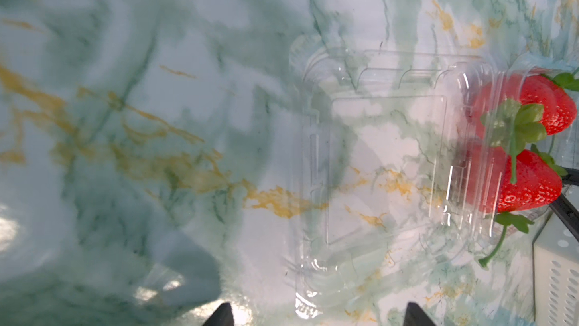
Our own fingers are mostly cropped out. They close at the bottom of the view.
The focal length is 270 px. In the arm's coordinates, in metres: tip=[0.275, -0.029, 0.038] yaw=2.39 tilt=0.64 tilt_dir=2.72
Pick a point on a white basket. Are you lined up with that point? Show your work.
White basket: at (578, 294)
Going straight down, the gripper lands at: (277, 275)
Gap right in the image ≈ 0.330 m
Gap up in the image ≈ -0.131 m
Image right, in the arm's axes = (cos(yaw), sin(yaw)) = (cos(2.39), sin(2.39)) = (-0.731, 0.683)
Image up, in the arm's axes = (-sin(yaw), cos(yaw)) = (-0.683, -0.731)
Move = gap right × image right + gap up × image up = 0.330 × (-0.731, 0.683) + (-0.131) × (-0.683, -0.731) = (-0.152, 0.321) m
Goal = tip + move = (0.275, -0.029) + (-0.152, 0.321) = (0.123, 0.292) m
Length of the move = √((-0.152)² + 0.321²) = 0.355 m
Lined up (within 0.02 m)? 0.355 ≥ 0.02, so no
